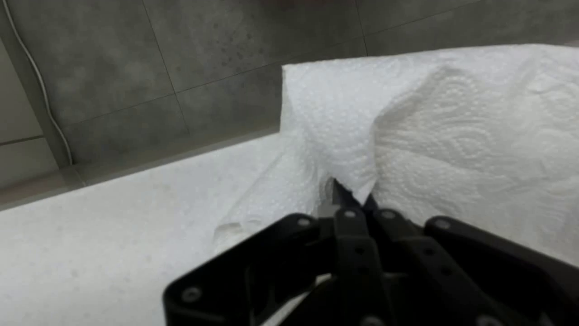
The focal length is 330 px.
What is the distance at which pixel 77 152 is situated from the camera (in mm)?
1115

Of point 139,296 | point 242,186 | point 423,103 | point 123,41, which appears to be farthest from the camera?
point 123,41

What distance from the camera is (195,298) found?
0.275 ft

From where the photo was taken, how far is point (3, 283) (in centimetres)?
20.4

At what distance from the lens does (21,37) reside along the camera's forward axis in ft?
3.389

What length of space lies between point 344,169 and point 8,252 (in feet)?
0.677

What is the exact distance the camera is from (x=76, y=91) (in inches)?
42.04

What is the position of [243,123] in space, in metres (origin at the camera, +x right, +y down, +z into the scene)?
(-0.152, -0.129, 1.050)

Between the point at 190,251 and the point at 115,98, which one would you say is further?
the point at 115,98

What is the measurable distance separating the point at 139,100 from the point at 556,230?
43.93 inches

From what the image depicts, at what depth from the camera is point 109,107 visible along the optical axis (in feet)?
3.523

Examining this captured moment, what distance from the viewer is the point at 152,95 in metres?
1.055

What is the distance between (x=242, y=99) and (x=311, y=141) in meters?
0.922

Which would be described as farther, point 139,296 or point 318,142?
point 139,296

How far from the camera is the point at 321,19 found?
97.2cm

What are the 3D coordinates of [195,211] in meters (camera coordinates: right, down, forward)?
(-0.053, 0.026, 0.183)

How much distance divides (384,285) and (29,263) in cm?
21.7

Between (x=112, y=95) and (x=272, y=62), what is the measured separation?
528 mm

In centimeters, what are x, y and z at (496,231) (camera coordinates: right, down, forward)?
(9.9, 3.2, 16.1)

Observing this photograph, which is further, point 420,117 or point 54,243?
point 54,243

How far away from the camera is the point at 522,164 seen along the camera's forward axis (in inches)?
5.96

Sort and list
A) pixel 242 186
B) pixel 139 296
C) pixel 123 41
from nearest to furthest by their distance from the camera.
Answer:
pixel 242 186
pixel 139 296
pixel 123 41

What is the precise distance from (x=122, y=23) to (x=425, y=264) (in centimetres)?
115.8
